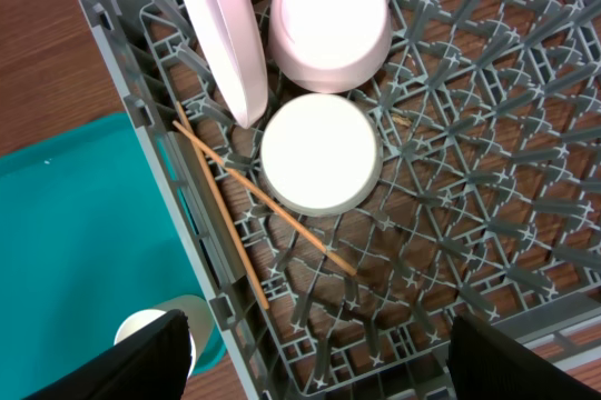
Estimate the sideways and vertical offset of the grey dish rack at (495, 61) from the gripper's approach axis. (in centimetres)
right by 18.1 cm, up by 4.6 cm
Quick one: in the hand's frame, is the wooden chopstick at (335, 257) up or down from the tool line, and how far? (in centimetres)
down by 13.2 cm
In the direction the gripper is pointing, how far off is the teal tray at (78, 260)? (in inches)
10.8 in
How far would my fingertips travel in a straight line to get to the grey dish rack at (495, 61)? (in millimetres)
375 mm
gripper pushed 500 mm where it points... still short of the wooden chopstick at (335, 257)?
no
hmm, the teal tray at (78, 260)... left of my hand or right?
left
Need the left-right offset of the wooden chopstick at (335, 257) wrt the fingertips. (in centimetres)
right by 1.5 cm
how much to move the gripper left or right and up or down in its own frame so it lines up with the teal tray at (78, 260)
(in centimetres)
left by 28.1 cm, down by 16.7 cm
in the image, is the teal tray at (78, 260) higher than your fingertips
yes
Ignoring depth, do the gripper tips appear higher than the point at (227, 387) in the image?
yes
